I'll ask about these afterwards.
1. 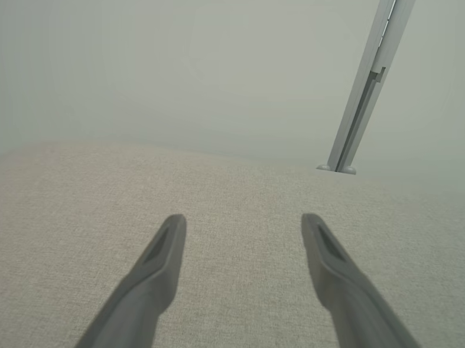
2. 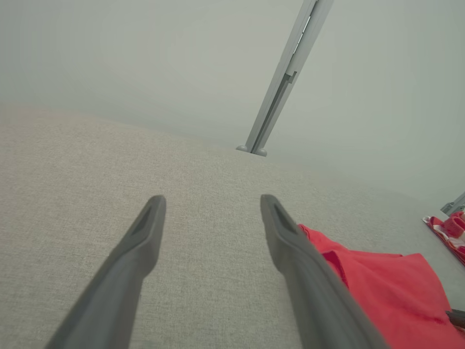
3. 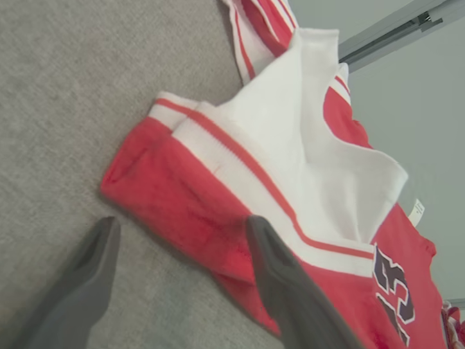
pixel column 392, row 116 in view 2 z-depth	792 millimetres
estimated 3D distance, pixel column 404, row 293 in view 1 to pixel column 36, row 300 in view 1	303 millimetres
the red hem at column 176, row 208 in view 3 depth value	103 millimetres
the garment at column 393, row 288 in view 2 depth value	242 millimetres
